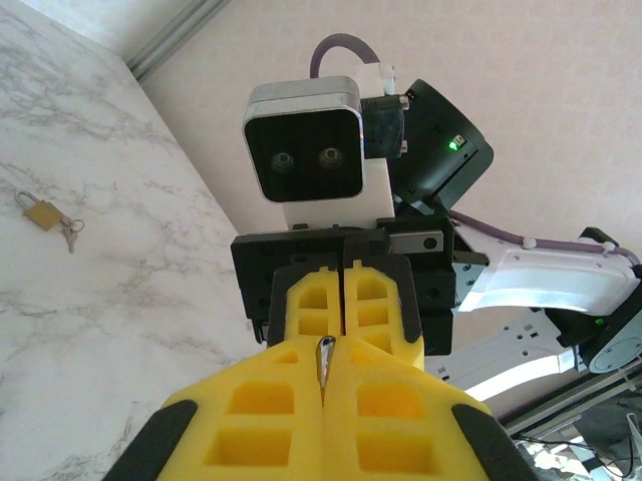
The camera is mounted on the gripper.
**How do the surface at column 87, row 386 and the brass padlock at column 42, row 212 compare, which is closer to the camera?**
surface at column 87, row 386

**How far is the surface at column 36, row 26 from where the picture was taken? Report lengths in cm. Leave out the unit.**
58.6

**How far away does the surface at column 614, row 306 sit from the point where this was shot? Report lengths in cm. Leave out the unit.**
36.1

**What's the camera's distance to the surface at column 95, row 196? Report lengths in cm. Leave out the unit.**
46.6

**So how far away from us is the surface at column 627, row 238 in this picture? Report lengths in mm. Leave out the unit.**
685

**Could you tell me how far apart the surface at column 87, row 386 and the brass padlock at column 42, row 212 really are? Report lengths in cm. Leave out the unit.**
17.3

